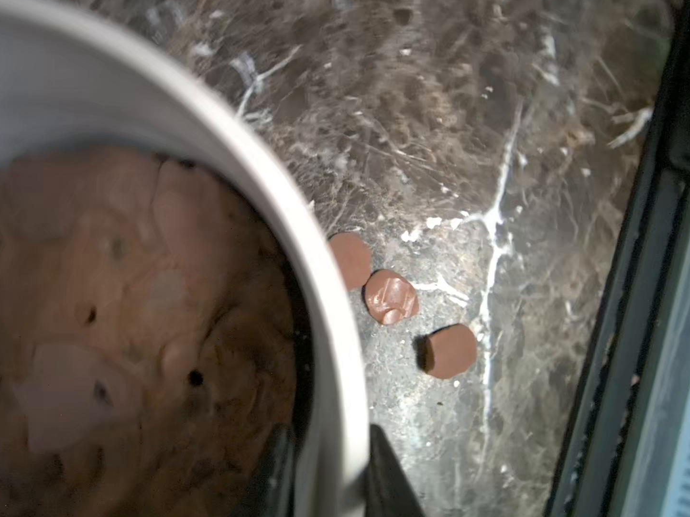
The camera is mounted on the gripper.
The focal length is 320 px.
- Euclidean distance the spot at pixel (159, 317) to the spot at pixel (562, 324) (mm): 299
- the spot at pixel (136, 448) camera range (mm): 122
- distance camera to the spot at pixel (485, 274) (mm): 272
